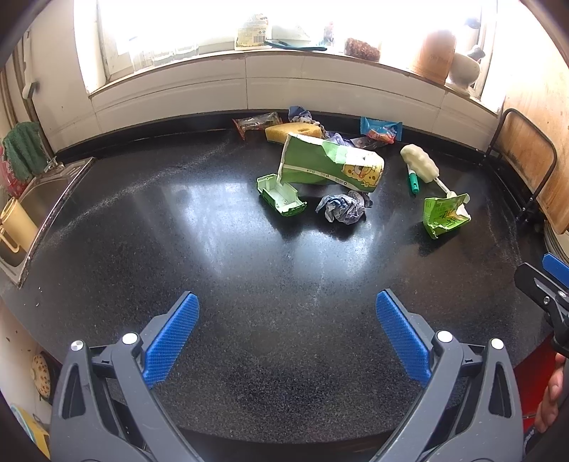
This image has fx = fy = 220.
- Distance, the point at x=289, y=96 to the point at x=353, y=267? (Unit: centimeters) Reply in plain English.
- Straight line: 36.1 centimeters.
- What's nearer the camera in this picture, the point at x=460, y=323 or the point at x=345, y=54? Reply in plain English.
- Should be the point at x=460, y=323.
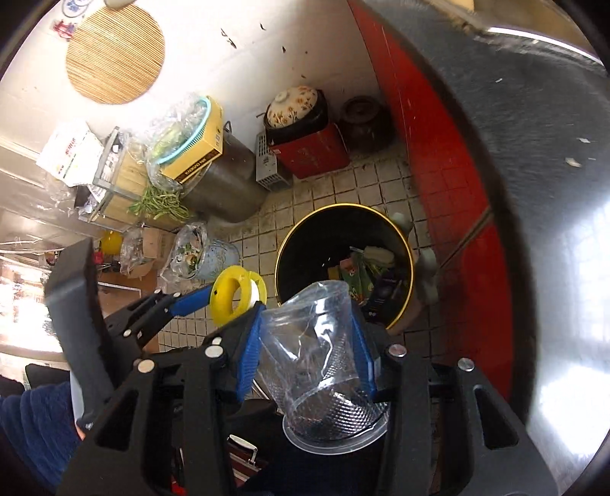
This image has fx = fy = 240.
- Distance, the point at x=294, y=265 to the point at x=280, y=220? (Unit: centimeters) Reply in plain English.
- Straight line: 62.2 centimeters.
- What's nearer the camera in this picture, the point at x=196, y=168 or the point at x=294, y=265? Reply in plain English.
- Should be the point at x=294, y=265.
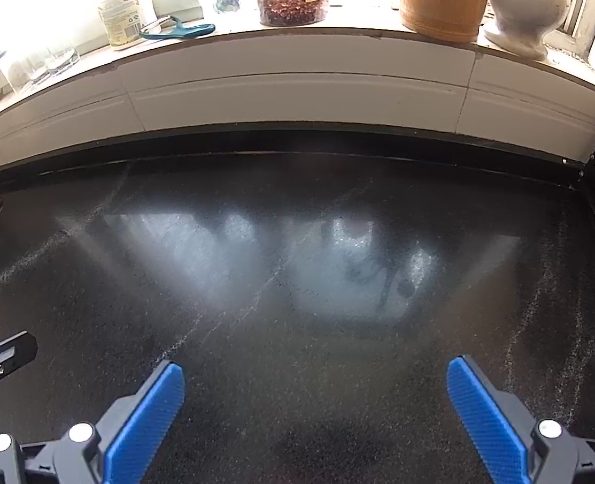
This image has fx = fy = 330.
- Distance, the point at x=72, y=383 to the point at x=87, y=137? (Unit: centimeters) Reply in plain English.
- Straight line: 39.4 centimeters.
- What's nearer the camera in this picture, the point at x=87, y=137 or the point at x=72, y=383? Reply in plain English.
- Should be the point at x=72, y=383.
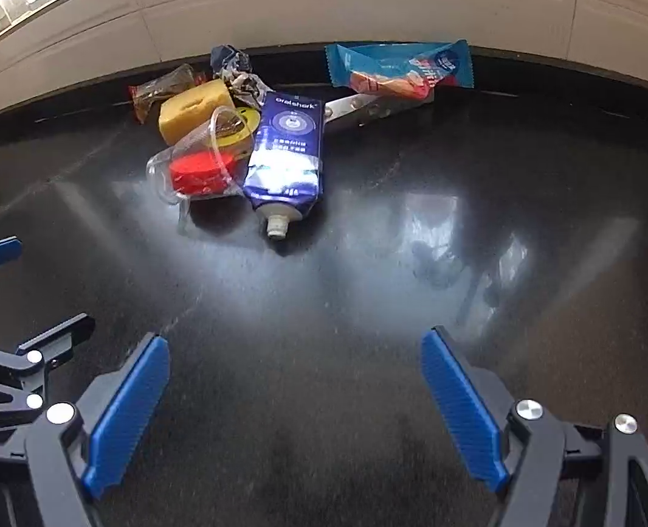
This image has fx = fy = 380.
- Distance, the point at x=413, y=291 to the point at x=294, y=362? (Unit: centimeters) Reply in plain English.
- Straight line: 7.8 centimeters.
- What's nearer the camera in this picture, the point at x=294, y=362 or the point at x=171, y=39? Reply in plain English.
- Should be the point at x=294, y=362.
